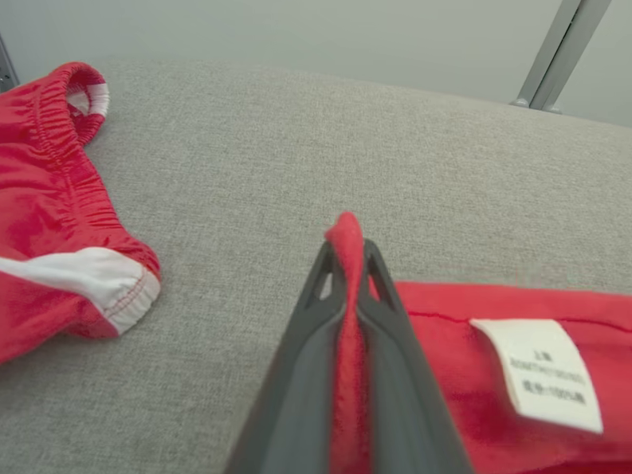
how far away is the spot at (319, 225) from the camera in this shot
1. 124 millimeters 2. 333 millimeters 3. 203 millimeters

3

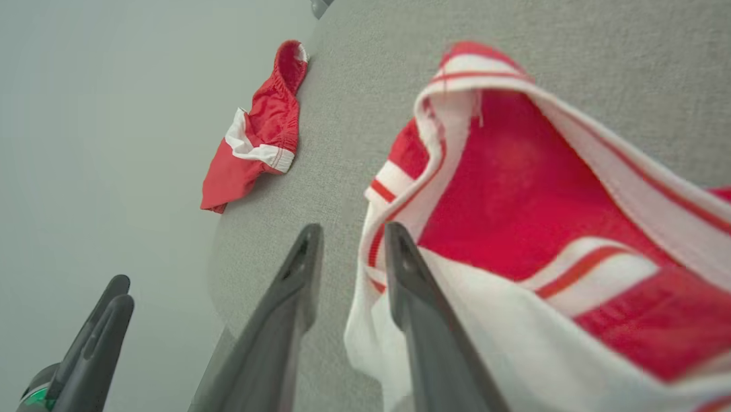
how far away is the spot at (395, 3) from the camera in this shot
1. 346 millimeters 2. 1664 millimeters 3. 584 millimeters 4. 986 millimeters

1

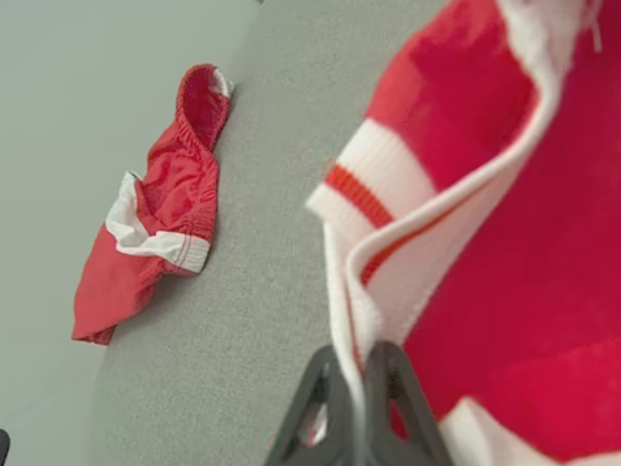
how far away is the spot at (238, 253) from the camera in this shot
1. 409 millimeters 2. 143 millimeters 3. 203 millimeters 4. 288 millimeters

1

